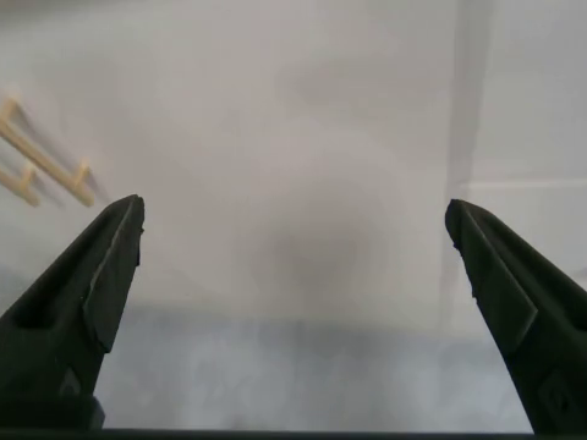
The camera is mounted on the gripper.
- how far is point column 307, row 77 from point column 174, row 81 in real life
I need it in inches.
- 3.6 inches
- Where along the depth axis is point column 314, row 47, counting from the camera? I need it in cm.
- 23.4 centimeters
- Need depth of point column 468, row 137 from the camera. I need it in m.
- 0.276 meters
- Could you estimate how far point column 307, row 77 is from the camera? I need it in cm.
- 25.3 centimeters
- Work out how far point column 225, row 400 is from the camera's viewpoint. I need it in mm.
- 843 millimeters
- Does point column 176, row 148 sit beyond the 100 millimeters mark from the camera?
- yes
